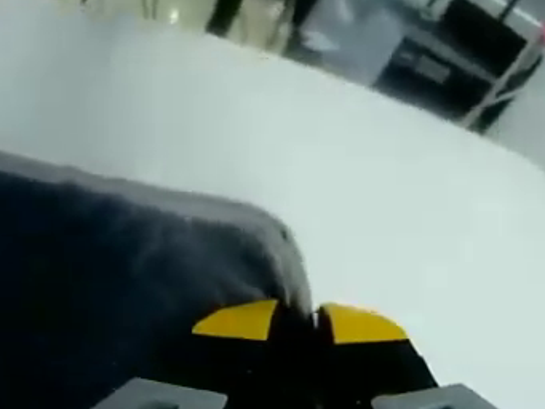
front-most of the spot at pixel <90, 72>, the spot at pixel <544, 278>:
The spot at pixel <90, 72>
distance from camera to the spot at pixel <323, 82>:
317 mm
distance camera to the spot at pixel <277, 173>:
195 mm
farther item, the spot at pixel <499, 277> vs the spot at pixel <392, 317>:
The spot at pixel <499, 277>
